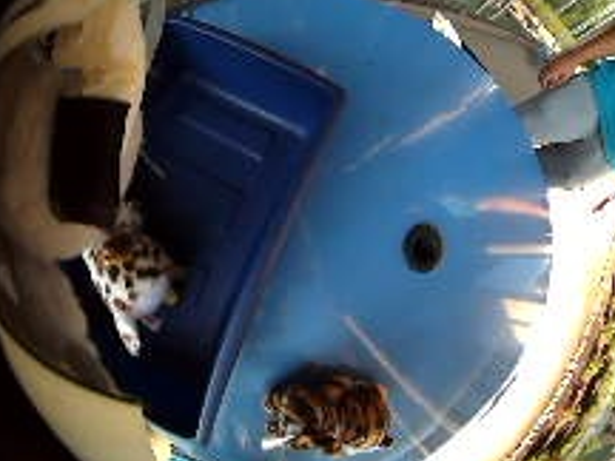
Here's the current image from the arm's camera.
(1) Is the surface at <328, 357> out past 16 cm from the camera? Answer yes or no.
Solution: Yes
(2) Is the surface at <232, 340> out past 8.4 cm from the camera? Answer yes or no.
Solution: Yes
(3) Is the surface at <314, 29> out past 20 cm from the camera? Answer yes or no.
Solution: Yes
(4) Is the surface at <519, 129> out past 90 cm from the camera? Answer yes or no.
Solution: No
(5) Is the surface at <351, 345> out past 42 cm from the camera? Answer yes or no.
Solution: No
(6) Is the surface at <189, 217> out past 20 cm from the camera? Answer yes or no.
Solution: Yes
